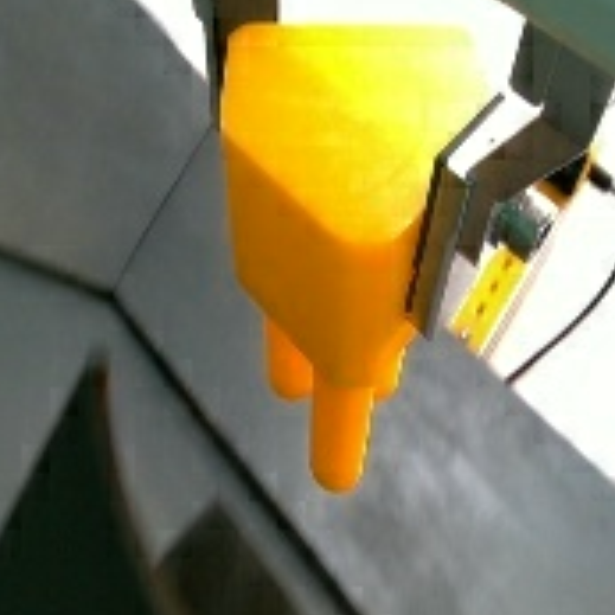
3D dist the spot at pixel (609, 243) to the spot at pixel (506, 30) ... 22.0 centimetres
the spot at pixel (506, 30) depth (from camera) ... 62.2 centimetres
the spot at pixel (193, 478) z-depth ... 32.1 centimetres
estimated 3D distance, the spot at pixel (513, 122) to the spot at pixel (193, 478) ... 26.4 centimetres
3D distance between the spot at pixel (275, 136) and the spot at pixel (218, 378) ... 28.3 centimetres
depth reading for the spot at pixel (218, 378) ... 39.6 centimetres
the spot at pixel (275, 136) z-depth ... 12.7 centimetres
